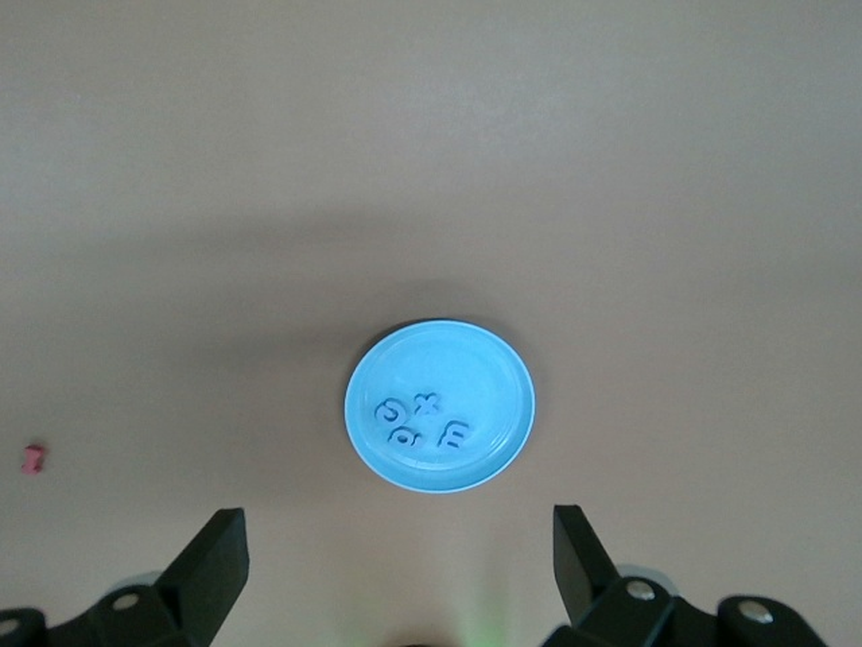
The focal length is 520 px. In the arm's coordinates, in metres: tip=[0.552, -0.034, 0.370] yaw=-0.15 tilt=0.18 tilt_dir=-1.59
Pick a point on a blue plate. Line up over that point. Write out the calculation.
Blue plate: at (441, 396)
Where the gripper would land: (409, 278)
Error right in the picture ≈ 0.030 m
Error up in the picture ≈ -0.128 m
Picture right, in the arm's axes = (cos(yaw), sin(yaw)) = (cos(-0.15), sin(-0.15)) = (0.989, -0.149)
Picture up, in the arm's axes = (-sin(yaw), cos(yaw)) = (0.149, 0.989)
Move = error right * picture right + error up * picture up = 0.030 * (0.989, -0.149) + (-0.128) * (0.149, 0.989) = (0.011, -0.131) m
Goal = tip + move = (0.552, -0.034) + (0.011, -0.131) = (0.563, -0.165) m
Length of the move = sqrt(0.011^2 + (-0.131)^2) = 0.131 m
Already lined up (within 0.02 m)? 0.131 >= 0.02, so no
